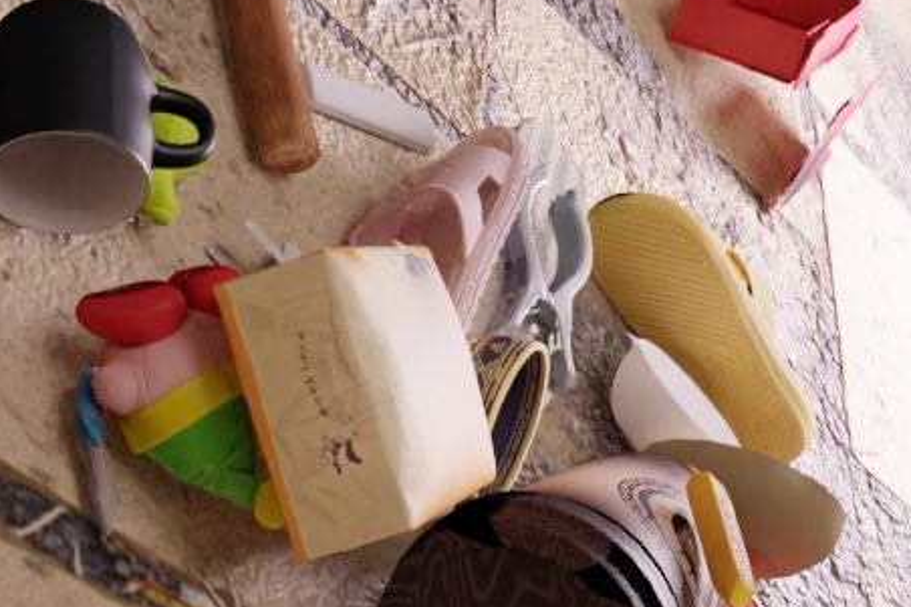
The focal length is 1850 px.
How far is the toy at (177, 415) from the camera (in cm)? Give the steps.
Endpoints: (208, 263), (210, 495)
Physical size: about 11.7 cm
Size in pixels = sqrt((210 - 208)^2 + (495 - 263)^2) = 232 px
Distance = focal length * physical size / size in pixels = 1850 * 11.7 / 232 = 93.3 cm
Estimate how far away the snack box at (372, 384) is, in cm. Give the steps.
Endpoints: (327, 247), (411, 533)
Physical size: about 15.8 cm
Size in pixels = sqrt((411 - 327)^2 + (533 - 247)^2) = 298 px
Distance = focal length * physical size / size in pixels = 1850 * 15.8 / 298 = 98.1 cm
